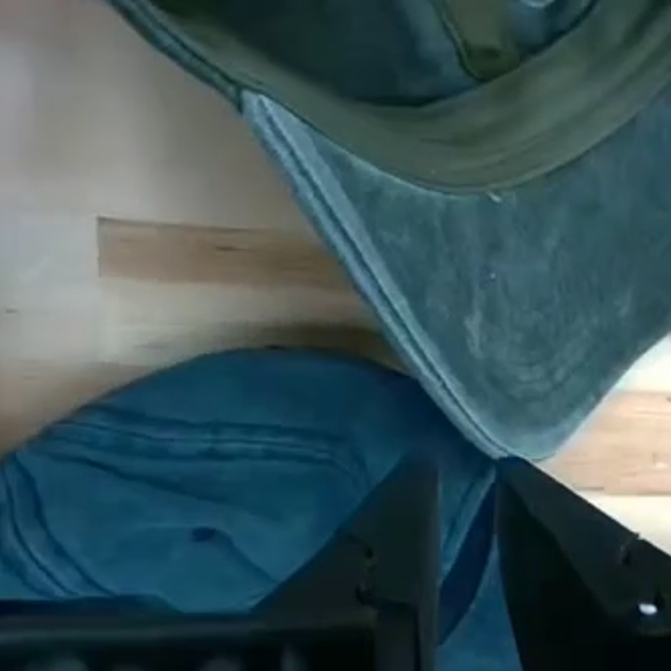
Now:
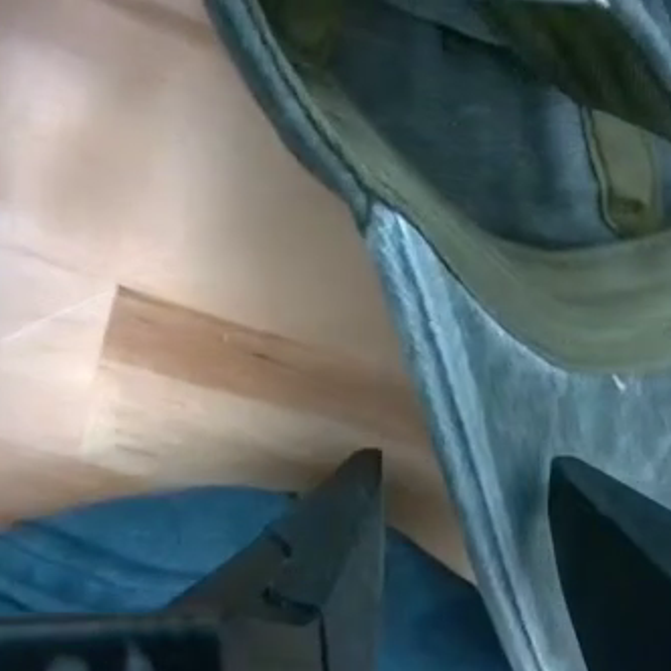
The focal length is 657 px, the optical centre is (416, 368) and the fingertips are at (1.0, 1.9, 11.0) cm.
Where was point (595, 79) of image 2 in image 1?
out of view
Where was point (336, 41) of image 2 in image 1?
out of view
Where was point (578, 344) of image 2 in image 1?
[455, 172]
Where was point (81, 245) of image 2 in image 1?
[59, 192]
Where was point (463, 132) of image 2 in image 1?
[330, 22]
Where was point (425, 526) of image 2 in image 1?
[373, 348]
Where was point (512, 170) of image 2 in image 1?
[386, 48]
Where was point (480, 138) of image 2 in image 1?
[351, 25]
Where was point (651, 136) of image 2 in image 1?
out of view
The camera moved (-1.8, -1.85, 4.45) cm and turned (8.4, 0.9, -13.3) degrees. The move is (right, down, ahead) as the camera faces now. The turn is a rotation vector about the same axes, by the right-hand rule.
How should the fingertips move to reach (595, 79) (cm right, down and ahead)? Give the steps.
Same point in image 1: out of view, so can't triangulate
Depth: about 12.6 cm
Right of the camera = (x - centre x) * depth / focal length = (595 - 416) * 12.6 / 657 = 3.4 cm
Down from the camera = (y - centre y) * depth / focal length = (79 - 368) * 12.6 / 657 = -5.5 cm
From the fingertips = (right, down, depth) - fingertips = (3.4, -5.5, 12.6) - (1.0, 1.9, 11.0) = (2.4, -7.4, 1.6) cm
Would closing now pinch that exact spot? no
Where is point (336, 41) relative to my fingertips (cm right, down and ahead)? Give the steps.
Same point in image 1: out of view, so can't triangulate
Depth: about 13.8 cm
Right of the camera = (x - centre x) * depth / focal length = (336 - 416) * 13.8 / 657 = -1.7 cm
Down from the camera = (y - centre y) * depth / focal length = (41 - 368) * 13.8 / 657 = -6.9 cm
From the fingertips = (right, down, depth) - fingertips = (-1.7, -6.9, 13.8) - (1.0, 1.9, 11.0) = (-2.7, -8.8, 2.8) cm
Would closing now pinch that exact spot? no
